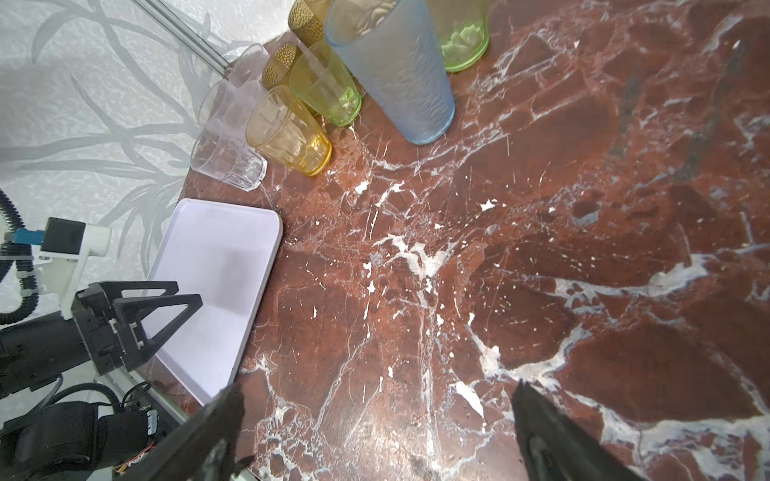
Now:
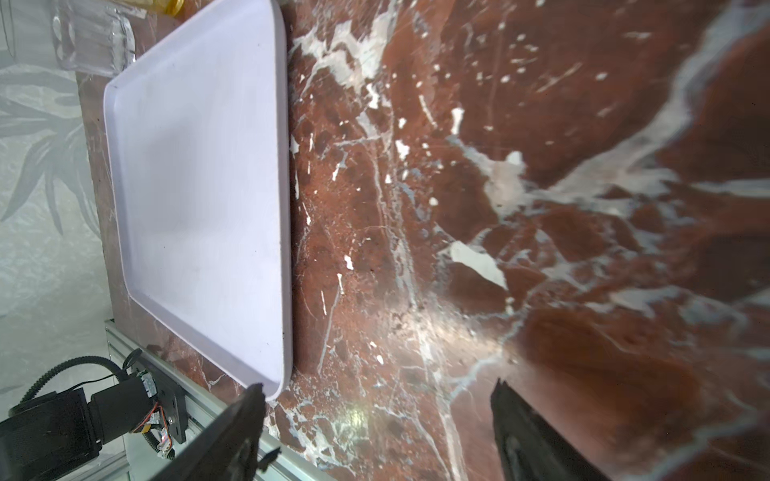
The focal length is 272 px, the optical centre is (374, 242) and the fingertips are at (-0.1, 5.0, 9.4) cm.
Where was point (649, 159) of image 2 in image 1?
[550, 373]
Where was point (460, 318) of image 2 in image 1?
[455, 428]
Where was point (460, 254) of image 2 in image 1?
[461, 390]
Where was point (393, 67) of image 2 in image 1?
[442, 278]
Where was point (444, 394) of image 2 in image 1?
[436, 478]
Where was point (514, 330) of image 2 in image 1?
[484, 443]
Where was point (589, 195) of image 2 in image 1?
[526, 380]
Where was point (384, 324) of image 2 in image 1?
[406, 420]
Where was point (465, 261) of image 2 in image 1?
[463, 394]
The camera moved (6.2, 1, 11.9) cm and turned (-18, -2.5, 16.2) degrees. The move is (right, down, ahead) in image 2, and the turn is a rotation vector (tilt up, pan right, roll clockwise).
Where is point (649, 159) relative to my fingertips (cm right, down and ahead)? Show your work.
Same point in image 1: (550, 373)
Lens distortion: small
Corrected for the turn = (550, 373) rotated by (18, 2.5, -16.2) degrees = (572, 230)
Disparity in x = 572 - 649 = -77 px
Pixels from centre = 572 - 374 = 198 px
Depth = (focal length * move right - pixels from centre * move ahead) / disparity = (272 * 6.2 - 198 * 11.9) / (-77) = (1686.4 - 2356.2) / (-77) = -669.8 / (-77) = 8.7 cm
Right of the camera ~ 8.8 cm
Down from the camera ~ -2.5 cm
From the fingertips = (right, down, depth) - fingertips = (8.8, -2.5, 8.7) - (-0.1, 5.0, 9.4) = (8.9, -7.5, -0.7) cm
Between the fingers? no
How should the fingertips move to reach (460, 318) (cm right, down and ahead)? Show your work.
Same point in image 1: (455, 428)
Lens distortion: small, but non-square pixels can throw off triangulation
Estimated depth ~ 12.4 cm
Right of the camera ~ 3.9 cm
Down from the camera ~ 3.2 cm
From the fingertips = (right, down, depth) - fingertips = (3.9, 3.2, 12.4) - (-0.1, 5.0, 9.4) = (4.0, -1.8, 3.0) cm
Between the fingers? no
